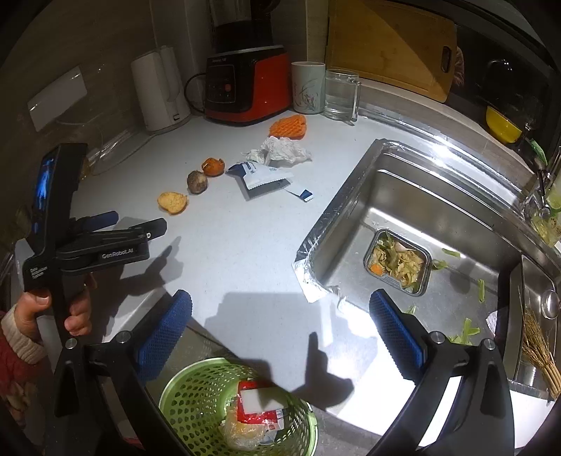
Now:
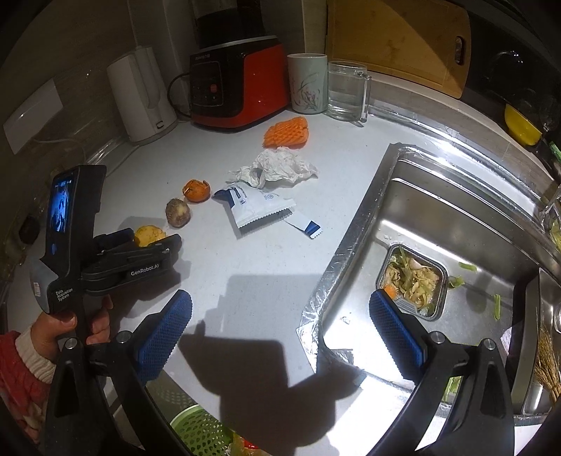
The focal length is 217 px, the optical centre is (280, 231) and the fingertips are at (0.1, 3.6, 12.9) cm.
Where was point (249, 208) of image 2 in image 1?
[257, 177]
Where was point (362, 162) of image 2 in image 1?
[349, 152]
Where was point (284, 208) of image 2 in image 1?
[284, 177]
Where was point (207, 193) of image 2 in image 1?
[222, 169]
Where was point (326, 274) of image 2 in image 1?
[316, 226]
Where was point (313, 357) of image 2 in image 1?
[306, 285]
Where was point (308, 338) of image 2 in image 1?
[300, 270]
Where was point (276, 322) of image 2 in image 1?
[275, 258]
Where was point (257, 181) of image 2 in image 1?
[264, 160]
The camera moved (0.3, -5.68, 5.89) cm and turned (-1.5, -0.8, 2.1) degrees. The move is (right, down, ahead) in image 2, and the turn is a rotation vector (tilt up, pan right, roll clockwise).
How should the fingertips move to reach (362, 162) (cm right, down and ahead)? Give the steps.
Same point in image 1: (349, 152)
Lens distortion: too large to triangulate
Depth: about 30.8 cm
Right of the camera: about 12.7 cm
Down from the camera: about -10.7 cm
Offset = (right, down, depth) - fingertips = (12.7, -10.7, 30.8) - (0.1, 3.6, 12.9) = (12.6, -14.3, 17.9) cm
Would the fingertips close on that exact spot? no
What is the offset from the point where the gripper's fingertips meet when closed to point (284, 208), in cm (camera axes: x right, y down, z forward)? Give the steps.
Same point in image 1: (284, 177)
Lens distortion: small
Without the rotation = (284, 177) rotated by (1.5, 0.8, -2.1) degrees = (285, 171)
Parallax in y = 171 - 208 = -37 px
Pixels from centre = 171 - 231 = -60 px
Depth = (focal length * move down - pixels from centre * move ahead) / parallax = (217 * (-5.68) - (-60) * 5.89) / (-37) = (-1232.56 - (-353.4)) / (-37) = -879.16 / (-37) = 23.8 cm
Right of the camera = (x - centre x) * depth / focal length = (284 - 280) * 23.8 / 217 = 0.4 cm
Down from the camera = (y - centre y) * depth / focal length = (208 - 231) * 23.8 / 217 = -2.5 cm
Offset = (right, down, depth) - fingertips = (0.4, -2.5, 23.8) - (0.1, 3.6, 12.9) = (0.3, -6.1, 10.9) cm
Would the fingertips close on that exact spot? no
